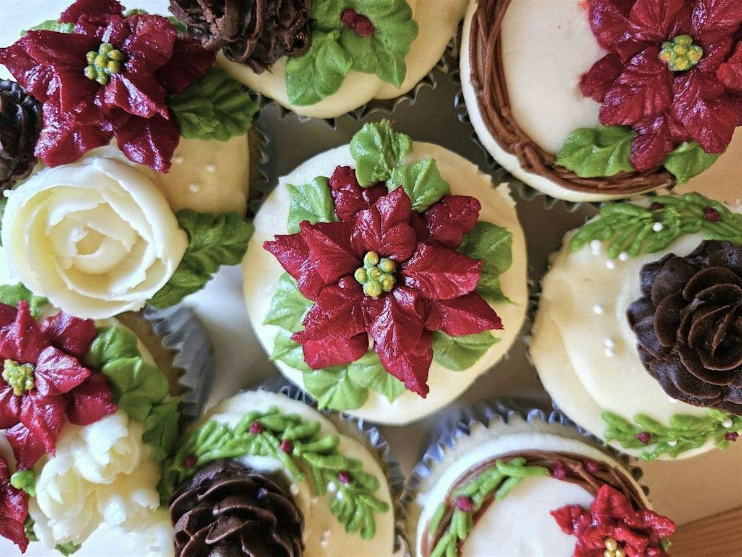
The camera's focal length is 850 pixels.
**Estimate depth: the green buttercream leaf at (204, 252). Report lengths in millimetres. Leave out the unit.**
229

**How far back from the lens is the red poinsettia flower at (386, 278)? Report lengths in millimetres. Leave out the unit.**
191

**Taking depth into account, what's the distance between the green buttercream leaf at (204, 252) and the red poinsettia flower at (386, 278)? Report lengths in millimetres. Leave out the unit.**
62

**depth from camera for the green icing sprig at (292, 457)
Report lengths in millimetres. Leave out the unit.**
228

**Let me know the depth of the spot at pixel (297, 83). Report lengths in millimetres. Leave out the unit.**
218

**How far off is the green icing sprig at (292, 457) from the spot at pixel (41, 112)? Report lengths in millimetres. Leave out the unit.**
110

